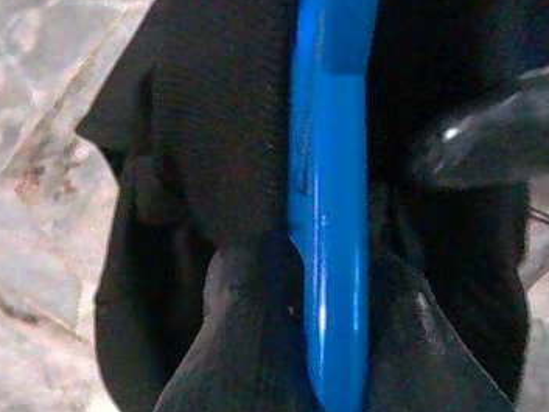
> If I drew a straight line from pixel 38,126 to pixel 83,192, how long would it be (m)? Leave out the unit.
0.193
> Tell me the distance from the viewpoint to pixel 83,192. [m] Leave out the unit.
1.097
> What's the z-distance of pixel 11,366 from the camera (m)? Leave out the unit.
0.858
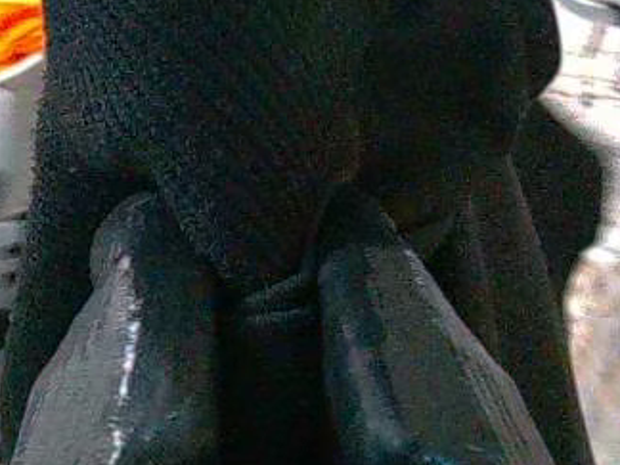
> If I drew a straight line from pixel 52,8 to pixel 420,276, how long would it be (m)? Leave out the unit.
0.044
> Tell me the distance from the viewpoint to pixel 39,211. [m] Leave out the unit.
0.089
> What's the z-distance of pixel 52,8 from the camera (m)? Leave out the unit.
0.075
